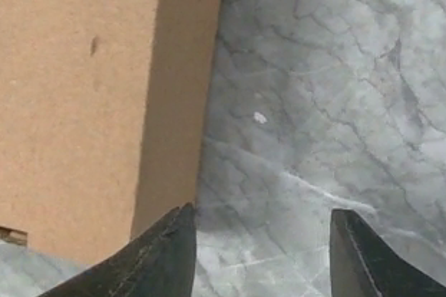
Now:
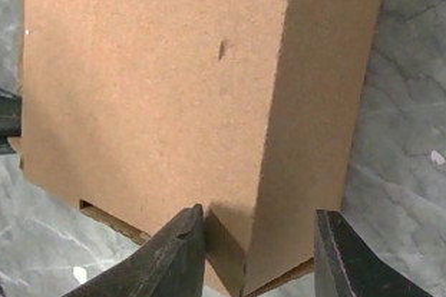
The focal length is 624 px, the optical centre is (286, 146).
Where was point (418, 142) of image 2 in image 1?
[242, 106]
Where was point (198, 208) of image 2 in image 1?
moved
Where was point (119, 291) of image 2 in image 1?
on the gripper
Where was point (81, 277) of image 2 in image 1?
out of view
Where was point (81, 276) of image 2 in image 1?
out of view
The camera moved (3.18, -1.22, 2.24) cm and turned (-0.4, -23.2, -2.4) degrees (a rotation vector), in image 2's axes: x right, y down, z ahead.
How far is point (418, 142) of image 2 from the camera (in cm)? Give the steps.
Match in image 1: (242, 106)
Lens distortion: small
Corrected for the turn = (242, 106) rotated by (0.4, 23.2, 2.4) degrees = (505, 103)
Shift in x = 505 - 418 = 87 px
Pixels from centre = 505 - 286 = 219 px
Depth = (focal length * move right - pixels from centre * move ahead) / shift = (624 * 3.18 - 219 * 2.24) / 87 = (1984.32 - 490.56) / 87 = 1493.76 / 87 = 17.2 cm
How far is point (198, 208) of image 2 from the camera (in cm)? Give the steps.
Match in image 1: it moved, so can't triangulate
Depth: about 14.6 cm
